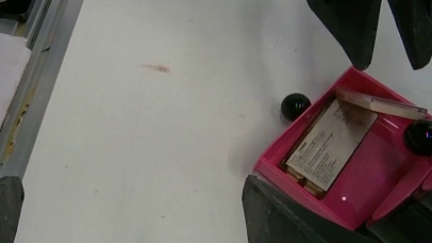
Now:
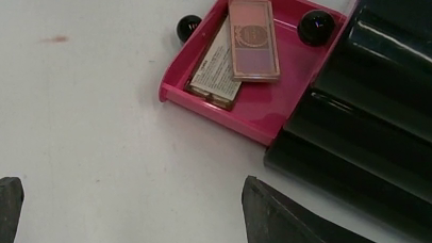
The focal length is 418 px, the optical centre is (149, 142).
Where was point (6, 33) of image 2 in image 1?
[113, 48]
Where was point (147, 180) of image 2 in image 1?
[209, 231]
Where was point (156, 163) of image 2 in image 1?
[223, 217]
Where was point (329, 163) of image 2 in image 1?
out of view
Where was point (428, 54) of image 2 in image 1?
out of view
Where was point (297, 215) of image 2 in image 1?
on the gripper
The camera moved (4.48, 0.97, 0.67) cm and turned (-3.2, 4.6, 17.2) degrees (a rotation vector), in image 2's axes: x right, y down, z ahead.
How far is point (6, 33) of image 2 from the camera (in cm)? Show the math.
Match in image 1: (113, 48)
Lens distortion: small
Without the rotation = (113, 48) rotated by (3.2, -4.6, -17.2) degrees = (48, 43)
Shift in x = 48 - 6 = 42 px
Pixels from centre = 48 - 149 = -101 px
Depth = (focal length · move right - pixels from centre · move ahead) / shift = (418 · 4.48 - (-101) · 0.67) / 42 = (1872.64 - (-67.67)) / 42 = 1940.31 / 42 = 46.2 cm
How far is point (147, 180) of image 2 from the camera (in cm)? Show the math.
Match in image 1: (209, 231)
Lens distortion: small
Without the rotation = (209, 231) rotated by (3.2, -4.6, -17.2) degrees = (195, 190)
Shift in x = 195 - 147 = 48 px
Pixels from centre = 195 - 149 = 46 px
Depth = (focal length · move right - pixels from centre · move ahead) / shift = (418 · 4.48 - 46 · 0.67) / 48 = (1872.64 - 30.82) / 48 = 1841.82 / 48 = 38.4 cm
